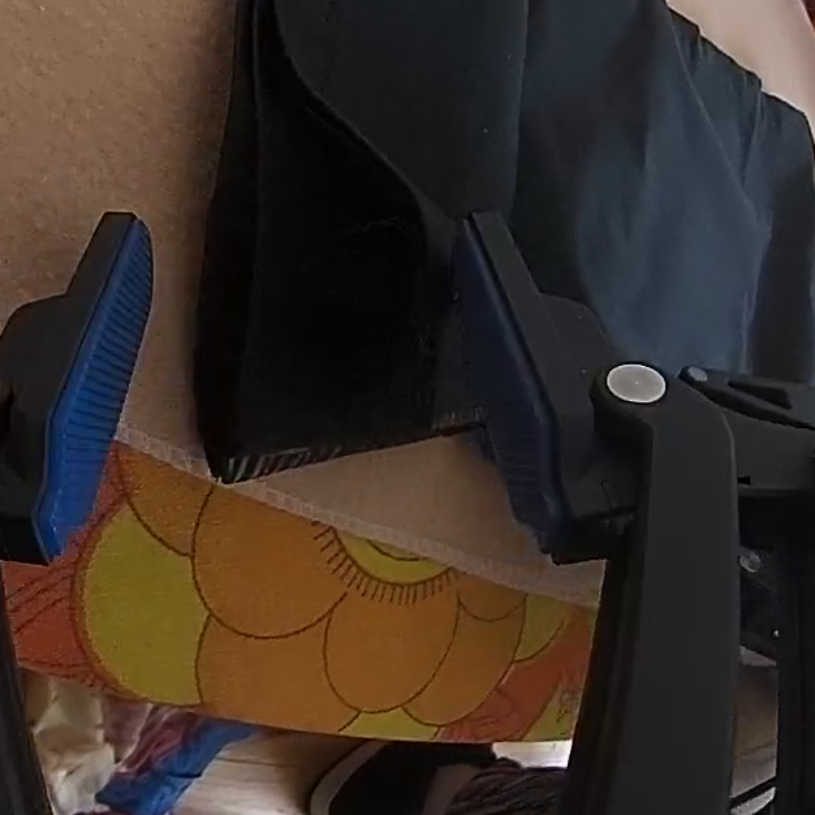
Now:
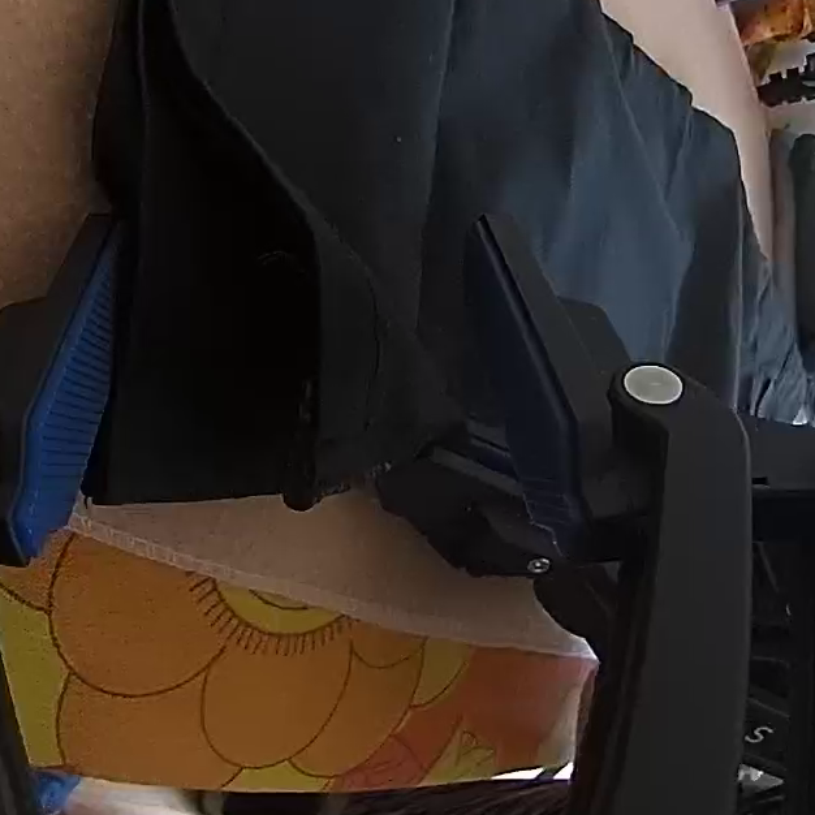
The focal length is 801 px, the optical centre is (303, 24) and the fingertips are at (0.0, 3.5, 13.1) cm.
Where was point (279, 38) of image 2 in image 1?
[375, 46]
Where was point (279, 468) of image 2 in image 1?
[390, 425]
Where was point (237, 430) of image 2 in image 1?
[347, 392]
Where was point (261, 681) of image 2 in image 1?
[377, 627]
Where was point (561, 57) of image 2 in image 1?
[632, 52]
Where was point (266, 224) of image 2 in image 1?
[375, 205]
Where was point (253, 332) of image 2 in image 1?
[368, 300]
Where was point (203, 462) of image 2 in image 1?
[318, 422]
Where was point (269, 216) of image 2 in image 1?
[379, 198]
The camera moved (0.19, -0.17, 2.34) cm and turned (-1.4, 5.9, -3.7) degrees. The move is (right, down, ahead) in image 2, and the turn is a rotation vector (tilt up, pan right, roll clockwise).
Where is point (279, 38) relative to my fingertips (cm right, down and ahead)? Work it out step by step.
Same point in image 1: (375, 46)
Lens distortion: small
Corrected for the turn = (375, 46) rotated by (1.4, -5.9, 3.7) degrees = (291, 28)
Disparity in x = 291 - 279 = 12 px
Pixels from centre = 291 - 303 = -12 px
Depth = (focal length × move right - pixels from centre × move ahead) / disparity = (801 × 0.19 - (-12) × 2.34) / 12 = (152.19 - (-28.08)) / 12 = 180.27 / 12 = 15.0 cm
Right of the camera = (x - centre x) × depth / focal length = (279 - 303) × 15.0 / 801 = -0.4 cm
Down from the camera = (y - centre y) × depth / focal length = (38 - 24) × 15.0 / 801 = 0.3 cm
From the fingertips = (right, down, depth) - fingertips = (-0.4, 0.3, 15.0) - (0.0, 3.5, 13.1) = (-0.4, -3.2, 1.9) cm
Between the fingers? no
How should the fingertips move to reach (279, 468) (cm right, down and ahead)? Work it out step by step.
Same point in image 1: (390, 425)
Lens distortion: too large to triangulate
Depth by eye ≈ 12.7 cm
Right of the camera ≈ -0.4 cm
Down from the camera ≈ 7.9 cm
From the fingertips = (right, down, depth) - fingertips = (-0.4, 7.9, 12.7) - (0.0, 3.5, 13.1) = (-0.4, 4.4, -0.4) cm
Between the fingers? no
